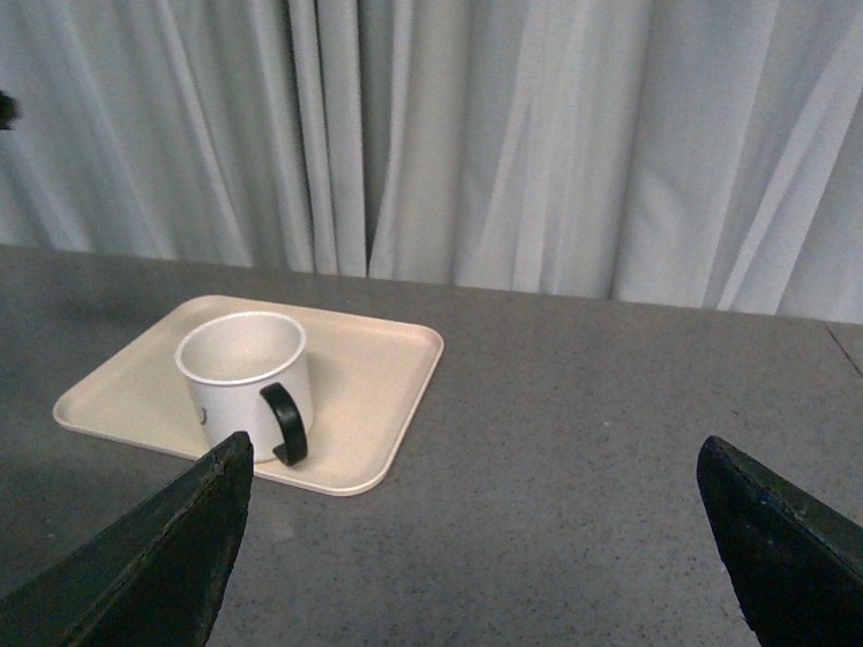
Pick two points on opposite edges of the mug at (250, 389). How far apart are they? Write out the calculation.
Physical size ≈ 8.4 cm
Opposite edges: (190, 396), (309, 384)
Apparent size = √((309 − 190)² + (396 − 384)²) = 120 px
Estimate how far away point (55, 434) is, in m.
0.44
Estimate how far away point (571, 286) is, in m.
0.65
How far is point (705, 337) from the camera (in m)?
0.57
